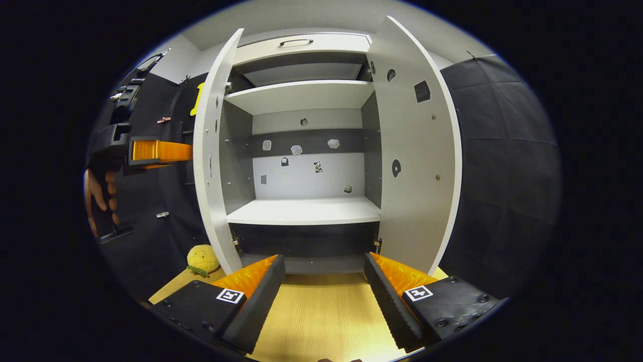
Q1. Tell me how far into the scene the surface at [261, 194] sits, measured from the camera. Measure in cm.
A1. About 67.4 cm

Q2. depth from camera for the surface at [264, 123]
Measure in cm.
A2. About 57.4 cm

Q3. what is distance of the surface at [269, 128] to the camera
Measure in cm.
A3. About 58.6 cm

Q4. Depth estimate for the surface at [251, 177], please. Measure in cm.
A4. About 61.3 cm

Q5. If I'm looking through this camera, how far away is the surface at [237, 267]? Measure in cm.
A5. About 40.0 cm

